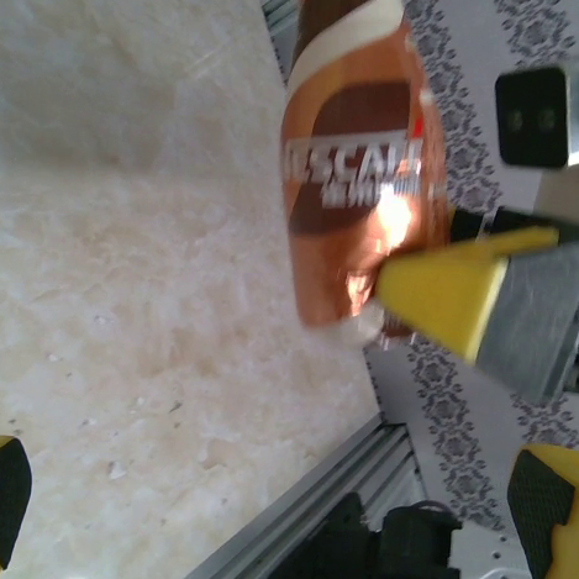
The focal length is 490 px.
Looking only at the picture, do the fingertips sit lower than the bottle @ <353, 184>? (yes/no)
yes
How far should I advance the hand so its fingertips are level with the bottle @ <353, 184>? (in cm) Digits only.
8.7
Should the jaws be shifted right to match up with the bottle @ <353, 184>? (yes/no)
yes
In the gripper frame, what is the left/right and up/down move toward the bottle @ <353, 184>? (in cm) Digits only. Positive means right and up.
(2.7, 3.2)
